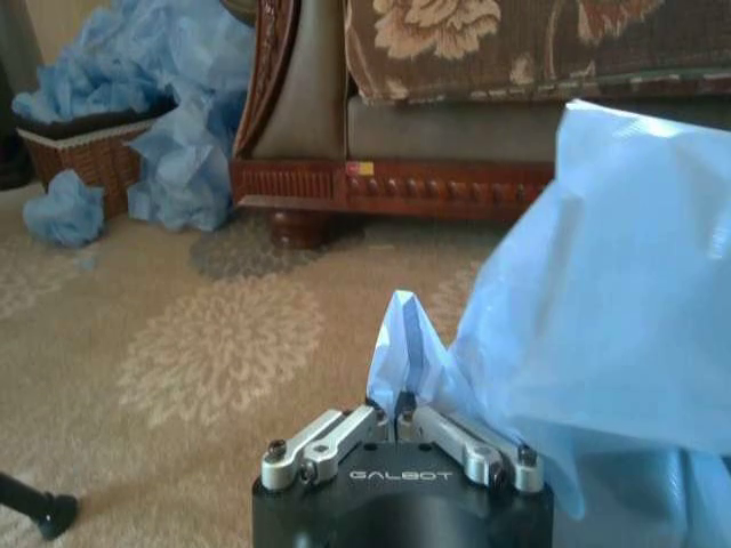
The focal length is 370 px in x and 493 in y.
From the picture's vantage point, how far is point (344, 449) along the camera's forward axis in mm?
139

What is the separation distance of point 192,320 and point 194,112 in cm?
50.2

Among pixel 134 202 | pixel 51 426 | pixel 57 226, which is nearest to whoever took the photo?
pixel 51 426

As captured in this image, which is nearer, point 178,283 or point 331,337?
point 331,337

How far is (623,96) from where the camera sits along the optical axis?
553 millimetres

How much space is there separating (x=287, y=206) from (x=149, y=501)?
0.493 metres

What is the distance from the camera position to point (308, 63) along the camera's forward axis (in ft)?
2.282

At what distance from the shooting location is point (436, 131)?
69.2cm

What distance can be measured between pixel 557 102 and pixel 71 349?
2.869 ft

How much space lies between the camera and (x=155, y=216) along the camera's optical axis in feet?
3.289

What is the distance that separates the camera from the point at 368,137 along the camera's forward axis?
0.726 m

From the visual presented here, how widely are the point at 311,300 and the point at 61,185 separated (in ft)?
2.335

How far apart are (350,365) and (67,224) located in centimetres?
79.4

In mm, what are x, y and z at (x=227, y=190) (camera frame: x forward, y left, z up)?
(964, 372, 170)

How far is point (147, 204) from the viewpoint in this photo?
1.006 meters

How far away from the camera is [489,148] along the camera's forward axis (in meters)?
0.682

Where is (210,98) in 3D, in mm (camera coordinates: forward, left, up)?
(995, 430, 360)

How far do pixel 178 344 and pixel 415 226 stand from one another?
0.555m

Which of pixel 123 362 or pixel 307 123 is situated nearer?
pixel 123 362

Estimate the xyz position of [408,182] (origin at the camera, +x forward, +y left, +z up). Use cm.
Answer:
(72.2, -7.2, 13.9)

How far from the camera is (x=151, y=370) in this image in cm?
56.6

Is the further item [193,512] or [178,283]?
[178,283]

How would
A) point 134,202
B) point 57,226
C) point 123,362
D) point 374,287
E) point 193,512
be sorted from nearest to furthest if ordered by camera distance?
1. point 193,512
2. point 123,362
3. point 374,287
4. point 57,226
5. point 134,202
